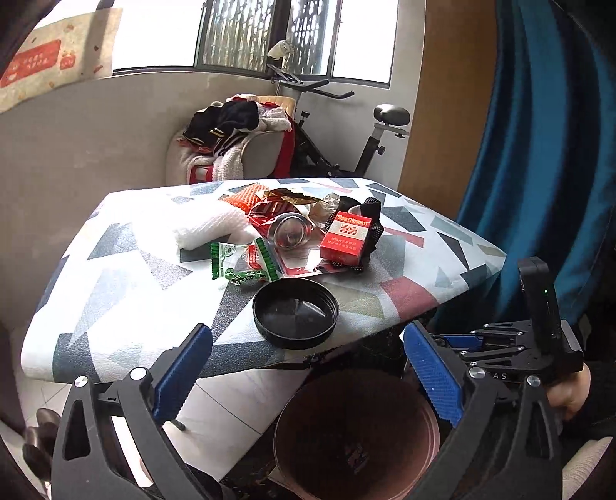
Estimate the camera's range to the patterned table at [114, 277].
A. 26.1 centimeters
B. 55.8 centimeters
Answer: A
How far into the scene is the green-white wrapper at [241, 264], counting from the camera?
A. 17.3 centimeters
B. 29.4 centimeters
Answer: B
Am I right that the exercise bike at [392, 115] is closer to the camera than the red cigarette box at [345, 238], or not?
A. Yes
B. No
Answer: B
